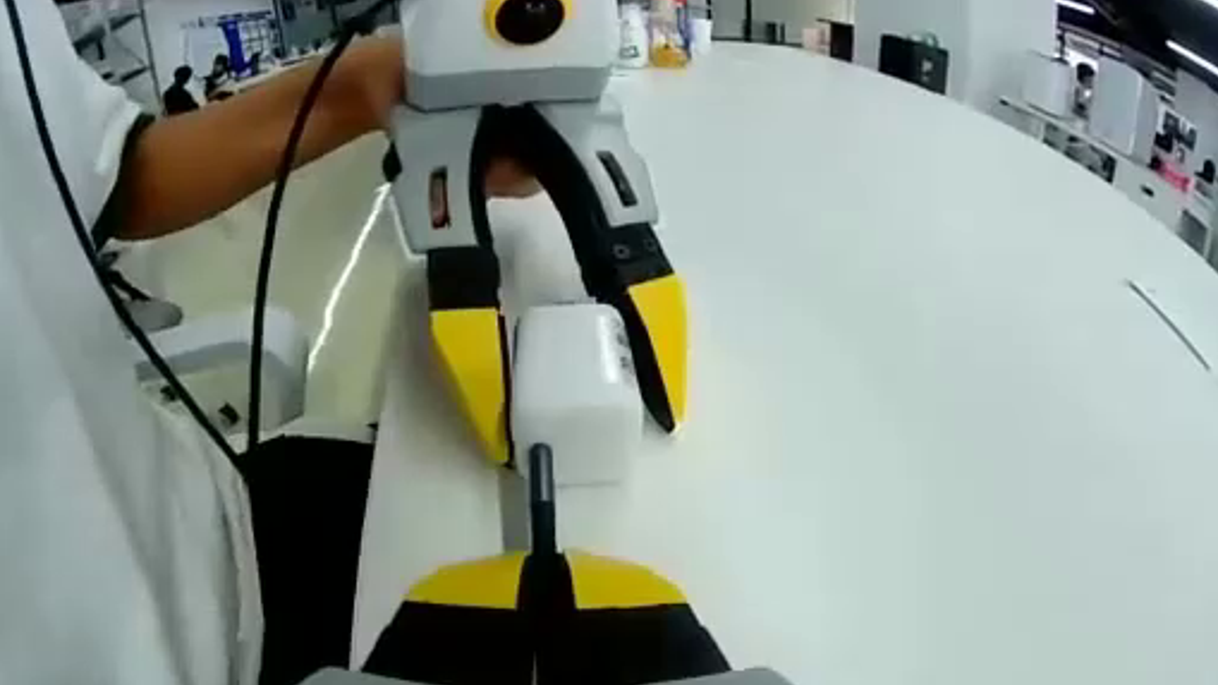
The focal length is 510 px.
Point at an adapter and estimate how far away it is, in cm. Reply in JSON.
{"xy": [575, 379], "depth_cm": 13.6}
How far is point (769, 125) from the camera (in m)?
0.49
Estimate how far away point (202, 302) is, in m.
1.66
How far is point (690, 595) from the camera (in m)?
0.12
